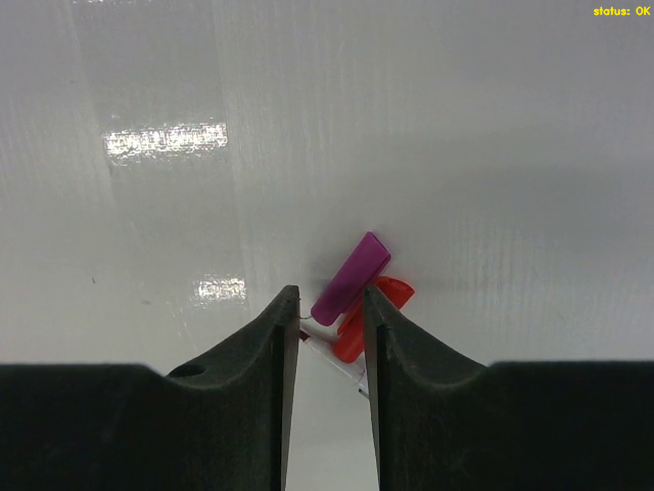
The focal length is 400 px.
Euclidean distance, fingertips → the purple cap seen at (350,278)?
11 mm
